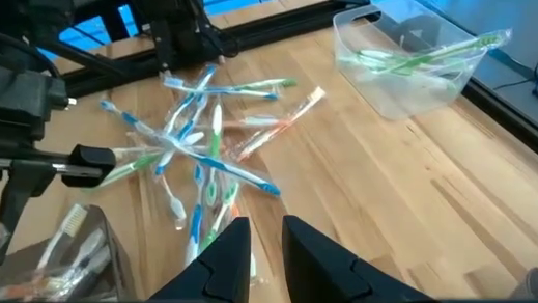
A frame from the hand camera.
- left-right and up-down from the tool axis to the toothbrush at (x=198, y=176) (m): 0.065 to the left, then 0.111 down
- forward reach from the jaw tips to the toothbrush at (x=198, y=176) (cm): 32.1
